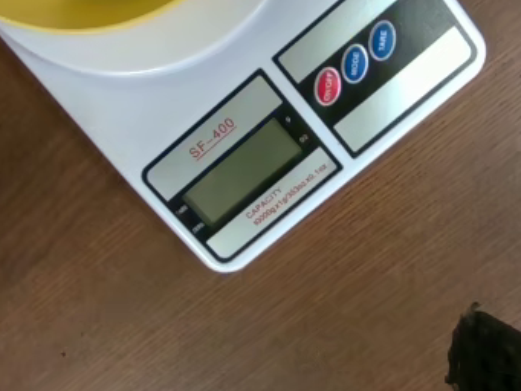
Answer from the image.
Relative position in the image: is the tare button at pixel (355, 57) right or left of the white scale at pixel (239, 98)?
Answer:
Right
Quick check: is the display more than 1 centimetre off the gripper's aim line? Write 1 for yes and 0 for no.
Answer:
1
Compared to the tare button, which way vertically is the display in the image, down or up?
Answer:
Down
